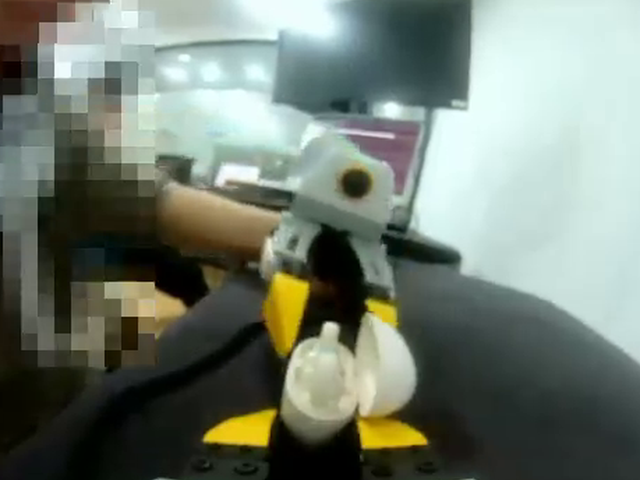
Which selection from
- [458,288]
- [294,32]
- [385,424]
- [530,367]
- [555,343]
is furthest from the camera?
[294,32]

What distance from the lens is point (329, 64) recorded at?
77.0 cm

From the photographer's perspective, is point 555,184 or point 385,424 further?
point 555,184

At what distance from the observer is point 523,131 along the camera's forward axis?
2.835ft

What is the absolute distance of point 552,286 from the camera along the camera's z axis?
0.622 meters

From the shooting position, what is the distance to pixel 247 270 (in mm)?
338

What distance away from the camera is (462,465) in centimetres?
9.3

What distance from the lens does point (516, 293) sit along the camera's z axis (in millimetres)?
575

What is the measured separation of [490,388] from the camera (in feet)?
0.535

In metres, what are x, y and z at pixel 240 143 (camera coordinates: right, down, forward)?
(-0.720, -0.910, 2.563)

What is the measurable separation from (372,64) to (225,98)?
2306mm

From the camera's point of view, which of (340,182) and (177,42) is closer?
(340,182)

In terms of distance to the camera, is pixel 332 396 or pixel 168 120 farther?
pixel 168 120

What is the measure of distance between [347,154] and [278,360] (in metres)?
0.150

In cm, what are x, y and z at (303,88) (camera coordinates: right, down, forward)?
(-5.0, -48.5, 85.4)

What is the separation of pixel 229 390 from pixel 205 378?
15mm

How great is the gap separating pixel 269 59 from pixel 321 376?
3.019m

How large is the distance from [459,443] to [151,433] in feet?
0.467

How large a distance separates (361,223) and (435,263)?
1196 mm

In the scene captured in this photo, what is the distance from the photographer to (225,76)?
2.489 meters

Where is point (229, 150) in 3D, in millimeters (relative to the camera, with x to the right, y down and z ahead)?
(-827, -852, 2568)

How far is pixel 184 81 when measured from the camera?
8.118 feet

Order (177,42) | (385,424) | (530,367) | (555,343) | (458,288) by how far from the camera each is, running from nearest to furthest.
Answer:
(385,424), (530,367), (555,343), (458,288), (177,42)
